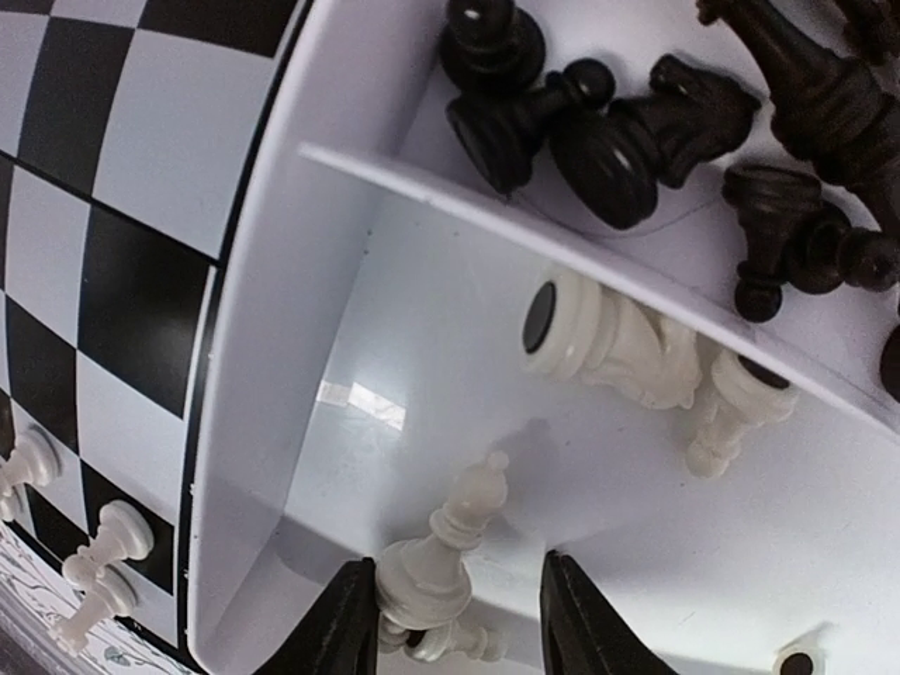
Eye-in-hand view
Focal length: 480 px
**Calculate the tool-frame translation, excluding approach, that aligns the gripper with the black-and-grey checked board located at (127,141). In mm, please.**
left 57, up 90

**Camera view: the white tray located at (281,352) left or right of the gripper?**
left

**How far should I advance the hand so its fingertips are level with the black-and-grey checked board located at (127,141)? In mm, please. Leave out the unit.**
10

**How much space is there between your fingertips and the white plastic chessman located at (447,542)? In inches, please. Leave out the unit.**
0.7

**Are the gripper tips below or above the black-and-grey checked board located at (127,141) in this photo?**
below

